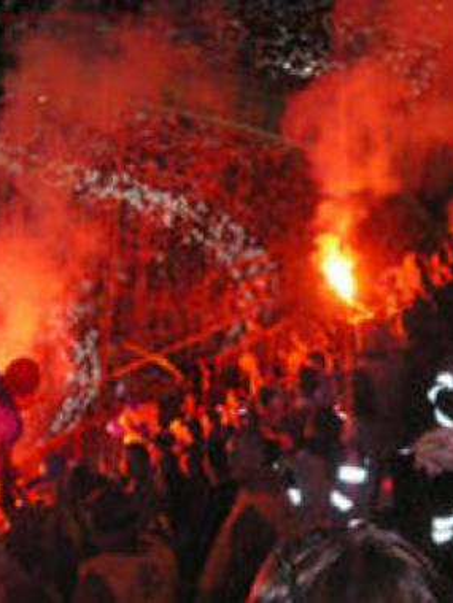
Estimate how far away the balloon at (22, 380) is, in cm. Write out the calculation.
Edges: (22, 357), (22, 398)
Actual size ≈ 10.6 cm
Size in the image = 398 - 357 = 41 px
Focal length ≈ 1170 px
Distance = focal length · actual size / size in the image = 1170 · 10.6 / 41 = 302.5 cm
